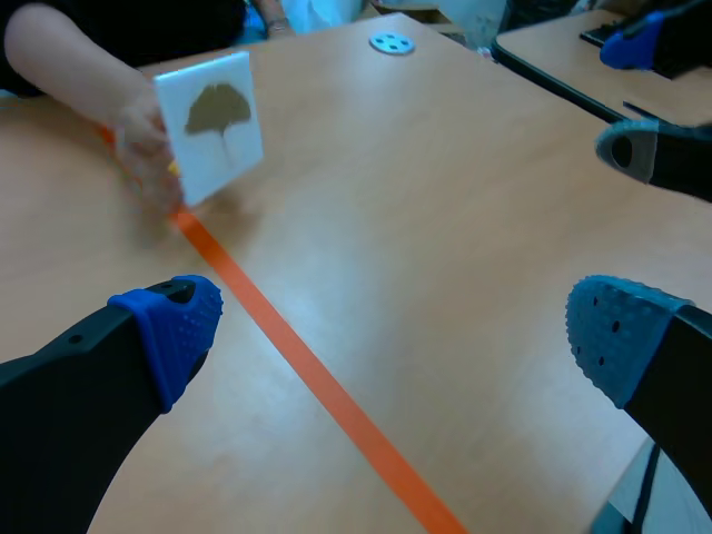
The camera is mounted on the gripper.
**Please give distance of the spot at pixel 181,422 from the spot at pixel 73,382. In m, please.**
Approximately 0.24 m.

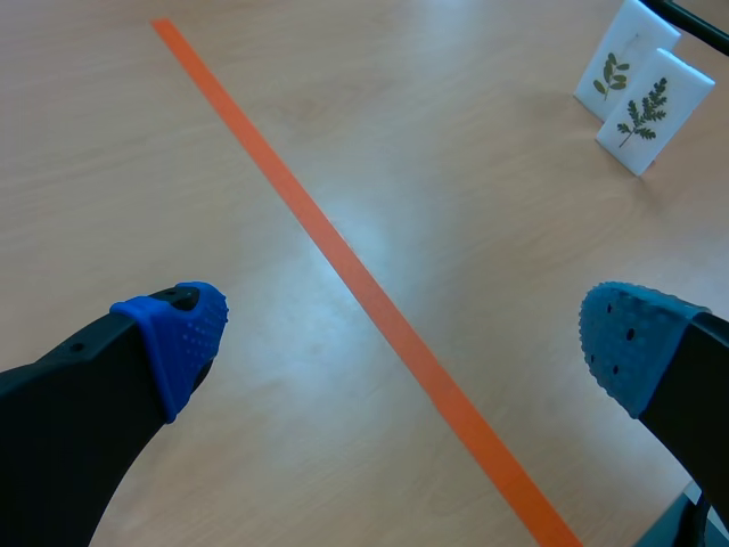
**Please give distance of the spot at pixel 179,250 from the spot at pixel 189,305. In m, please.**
Approximately 0.22 m.

